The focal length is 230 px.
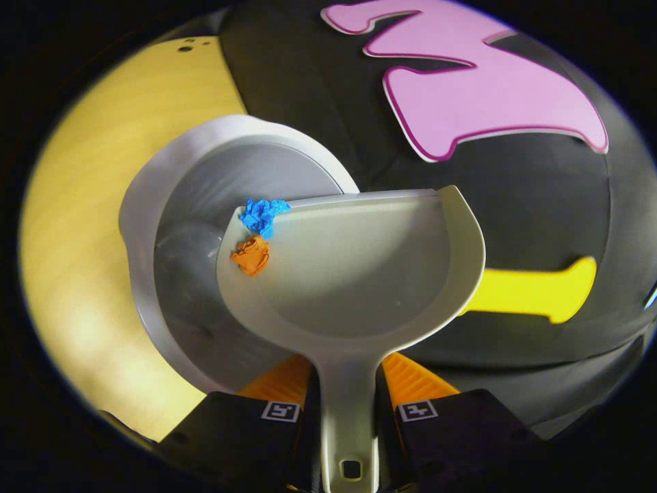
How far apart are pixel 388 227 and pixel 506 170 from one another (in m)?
0.221

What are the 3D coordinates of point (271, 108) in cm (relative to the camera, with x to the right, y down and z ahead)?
(-13.0, -33.5, 37.1)

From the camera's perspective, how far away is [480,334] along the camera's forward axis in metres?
0.357

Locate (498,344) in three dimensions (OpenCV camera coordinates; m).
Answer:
(0.385, 0.254, 0.340)

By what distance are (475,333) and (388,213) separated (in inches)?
16.03

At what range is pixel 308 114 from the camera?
336 millimetres

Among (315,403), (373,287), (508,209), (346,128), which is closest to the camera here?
(315,403)

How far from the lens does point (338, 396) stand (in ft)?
0.289

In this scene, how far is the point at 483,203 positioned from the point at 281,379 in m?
0.340

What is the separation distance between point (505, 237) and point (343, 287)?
0.907ft

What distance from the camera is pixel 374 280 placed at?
0.547 ft

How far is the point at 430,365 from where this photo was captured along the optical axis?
1.462 ft

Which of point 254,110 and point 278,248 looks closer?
point 278,248

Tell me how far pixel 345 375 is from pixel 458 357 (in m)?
0.489

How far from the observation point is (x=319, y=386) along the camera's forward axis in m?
0.092

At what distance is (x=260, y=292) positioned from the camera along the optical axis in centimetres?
17.3

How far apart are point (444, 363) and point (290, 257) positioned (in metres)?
0.520

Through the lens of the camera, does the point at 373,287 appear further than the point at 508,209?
No

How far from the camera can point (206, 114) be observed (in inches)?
12.95

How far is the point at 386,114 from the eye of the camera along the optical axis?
10.53 inches

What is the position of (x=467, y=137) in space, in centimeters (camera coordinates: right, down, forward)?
(18.1, -16.8, 21.5)

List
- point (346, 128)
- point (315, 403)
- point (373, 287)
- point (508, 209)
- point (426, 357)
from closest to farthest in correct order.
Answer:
point (315, 403)
point (373, 287)
point (508, 209)
point (346, 128)
point (426, 357)

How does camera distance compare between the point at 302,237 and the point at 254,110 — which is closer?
the point at 302,237
